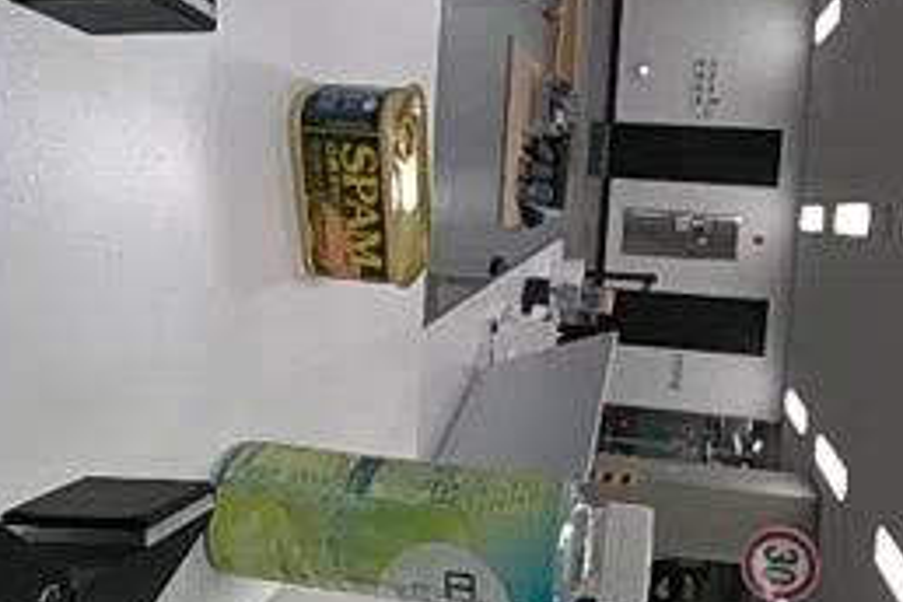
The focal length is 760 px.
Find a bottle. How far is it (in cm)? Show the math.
Position in the image: (481, 540)
Edges: (423, 600), (440, 468)
Apparent size = √((440 - 423)² + (600 - 468)²) = 133 px
True size ≈ 5.1 cm
Depth = focal length × true size / apparent size = 760 × 5.1 / 133 = 29.1 cm
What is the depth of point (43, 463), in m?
0.23
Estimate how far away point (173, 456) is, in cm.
29.4
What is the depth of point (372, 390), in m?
0.49
